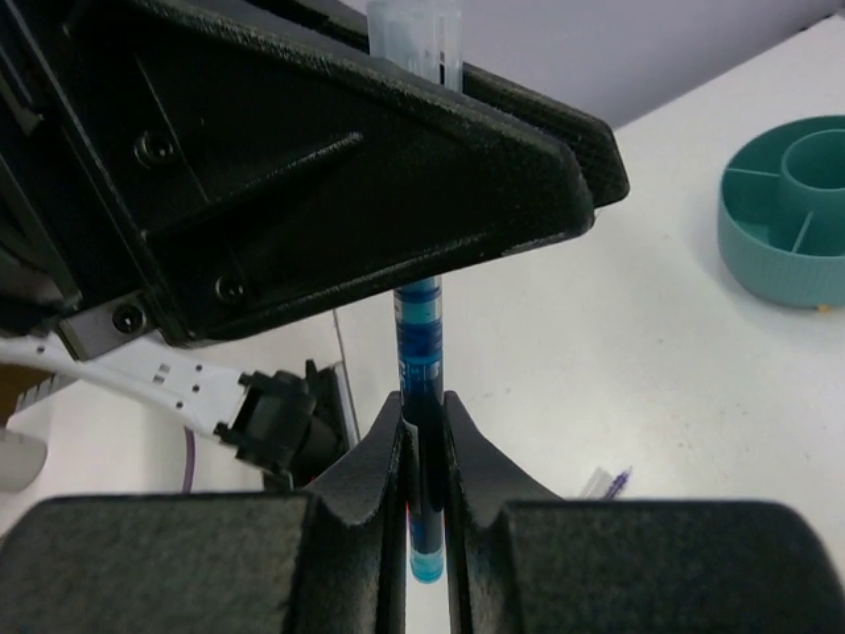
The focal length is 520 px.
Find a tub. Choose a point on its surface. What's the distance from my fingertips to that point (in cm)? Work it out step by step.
Where the fingertips would meet: pixel (428, 387), depth ≈ 14.9 cm
Tub: pixel (779, 271), depth ≈ 41.2 cm
Ahead = object depth − fingertip depth = 41.2 − 14.9 = 26.3 cm
Right of the fingertips ≈ 27.9 cm
Down from the fingertips ≈ -6.1 cm
Total distance = √(ahead² + right² + down²) = √(26.3² + 27.9² + (-6.1)²) = 38.8 cm
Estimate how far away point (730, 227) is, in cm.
42.6
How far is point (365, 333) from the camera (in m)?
0.643
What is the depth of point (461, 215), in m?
0.078
